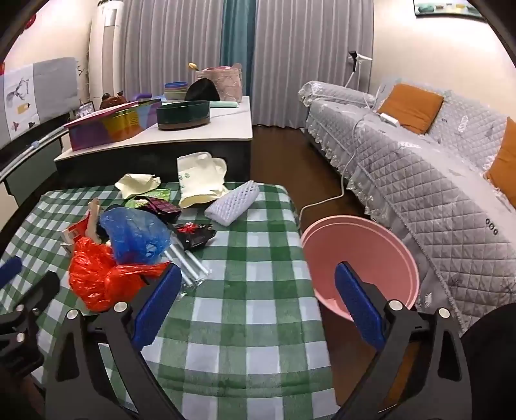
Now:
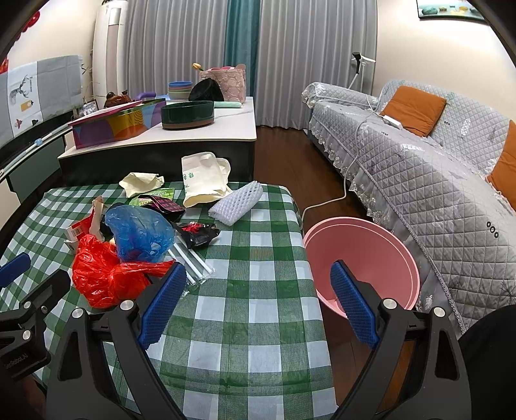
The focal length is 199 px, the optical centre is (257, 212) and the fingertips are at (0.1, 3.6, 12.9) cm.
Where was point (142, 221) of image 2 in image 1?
[136, 223]
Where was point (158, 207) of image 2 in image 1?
[154, 209]
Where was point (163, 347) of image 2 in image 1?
[161, 349]
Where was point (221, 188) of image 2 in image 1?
[218, 188]
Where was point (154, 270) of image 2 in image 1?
[150, 272]
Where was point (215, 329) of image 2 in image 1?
[212, 331]
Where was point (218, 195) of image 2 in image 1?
[215, 195]
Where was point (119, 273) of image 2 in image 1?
[116, 275]
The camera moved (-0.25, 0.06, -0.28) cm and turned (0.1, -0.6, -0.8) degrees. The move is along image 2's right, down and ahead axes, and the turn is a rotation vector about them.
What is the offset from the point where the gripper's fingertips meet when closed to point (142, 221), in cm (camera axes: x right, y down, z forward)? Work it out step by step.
In image 1: (136, 223)
Lens distortion: too large to triangulate
Depth: about 18.1 cm
Right of the camera: about -12.0 cm
Down from the camera: about 0.9 cm
From the fingertips = (right, down, depth) - fingertips = (-12.0, 0.9, 18.1) - (0.1, 3.6, 12.9) = (-12.1, -2.7, 5.2) cm
If I closed now, would that point be between the fingertips? no
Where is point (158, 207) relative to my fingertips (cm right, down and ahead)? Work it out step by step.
In image 1: (154, 209)
Lens distortion: small
With the camera's turn undone = (154, 209) rotated by (-0.1, 0.6, 0.8) degrees = (157, 208)
Disparity in x = 157 - 158 = -1 px, too small to triangulate
Depth: about 28.6 cm
Right of the camera: about -15.7 cm
Down from the camera: about -0.7 cm
From the fingertips = (right, down, depth) - fingertips = (-15.7, -0.7, 28.6) - (0.1, 3.6, 12.9) = (-15.8, -4.3, 15.7) cm
If I closed now, would that point be between the fingertips? no
